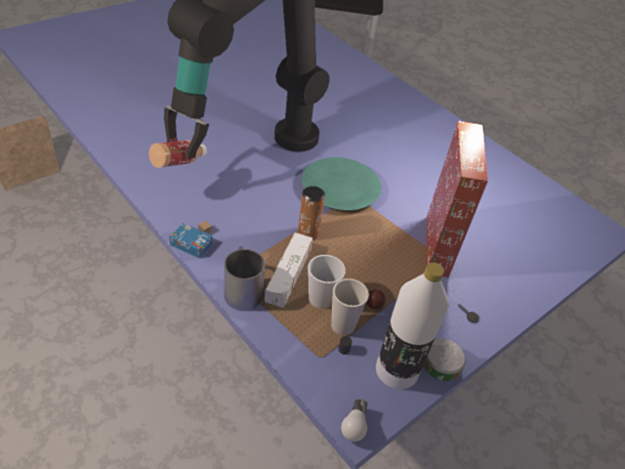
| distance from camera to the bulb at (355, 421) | 1.09 m. |
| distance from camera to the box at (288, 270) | 1.33 m. |
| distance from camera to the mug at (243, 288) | 1.24 m. |
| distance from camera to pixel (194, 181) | 1.57 m. |
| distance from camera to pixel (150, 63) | 1.95 m. |
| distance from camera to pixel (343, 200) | 1.56 m. |
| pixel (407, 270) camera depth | 1.42 m. |
